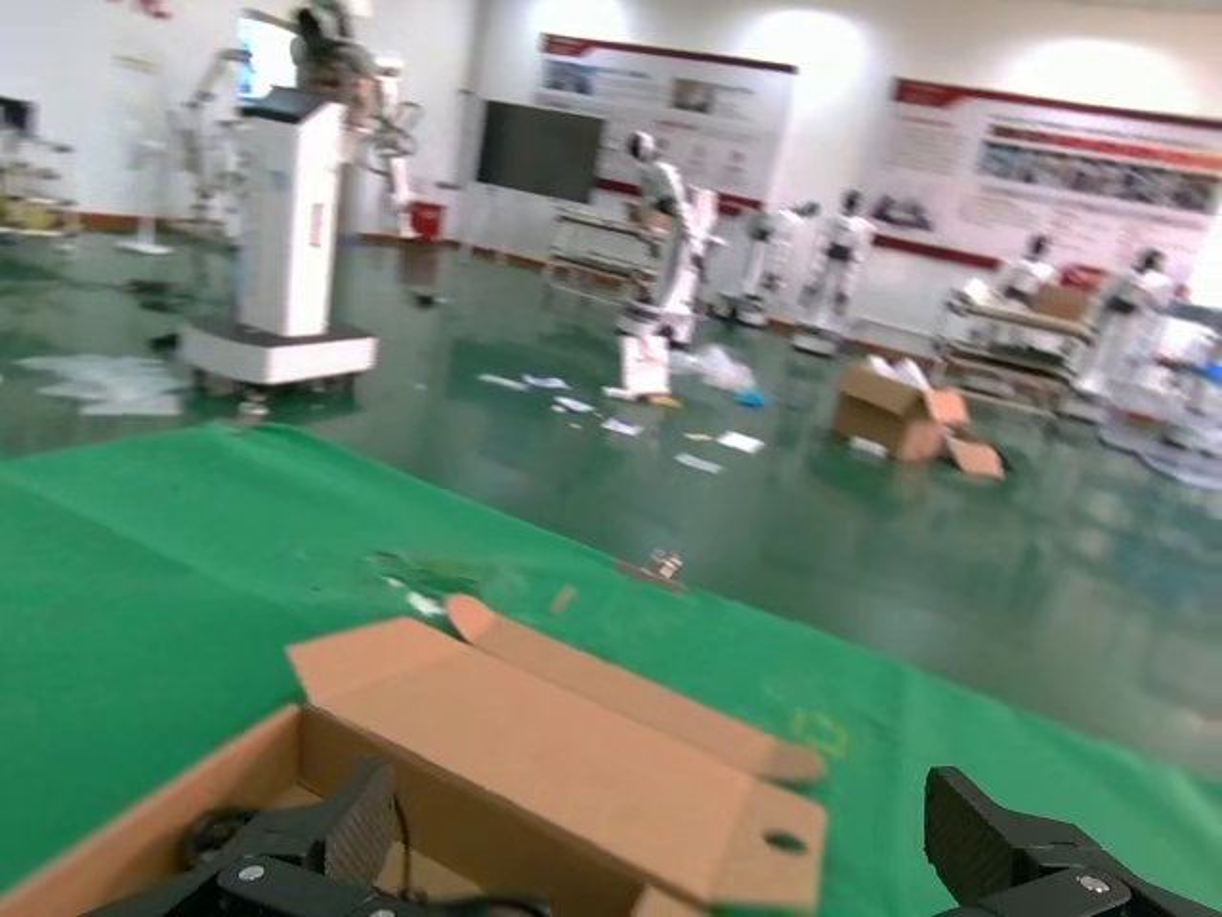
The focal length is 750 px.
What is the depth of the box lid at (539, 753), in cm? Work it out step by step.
Physical size ≈ 31.9 cm
Edge pixels: (308, 644), (815, 883)
Size in the image = √((815 − 308)² + (883 − 644)²) = 561 px
Distance = focal length × physical size ÷ size in the image = 750 × 31.9 ÷ 561 = 42.6 cm
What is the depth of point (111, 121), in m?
4.902
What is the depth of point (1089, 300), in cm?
522.6
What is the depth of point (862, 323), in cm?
608.5
